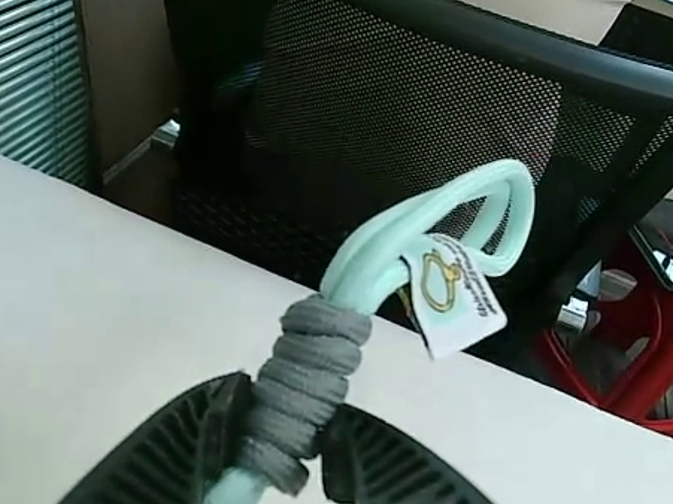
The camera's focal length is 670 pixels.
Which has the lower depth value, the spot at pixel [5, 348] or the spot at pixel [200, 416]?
The spot at pixel [200, 416]
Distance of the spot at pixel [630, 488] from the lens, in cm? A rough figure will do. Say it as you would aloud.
Thirty-eight centimetres
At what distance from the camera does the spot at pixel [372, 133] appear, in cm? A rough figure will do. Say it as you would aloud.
Sixty centimetres
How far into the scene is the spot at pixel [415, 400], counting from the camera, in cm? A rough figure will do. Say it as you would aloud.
Thirty-nine centimetres
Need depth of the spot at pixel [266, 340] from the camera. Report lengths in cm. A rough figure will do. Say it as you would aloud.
Thirty-nine centimetres
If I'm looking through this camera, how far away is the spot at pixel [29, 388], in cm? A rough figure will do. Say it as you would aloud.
Thirty-three centimetres
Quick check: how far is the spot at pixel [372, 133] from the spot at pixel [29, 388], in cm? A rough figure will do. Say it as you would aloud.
Thirty-six centimetres
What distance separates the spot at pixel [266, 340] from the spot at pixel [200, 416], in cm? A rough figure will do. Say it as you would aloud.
Twenty-eight centimetres
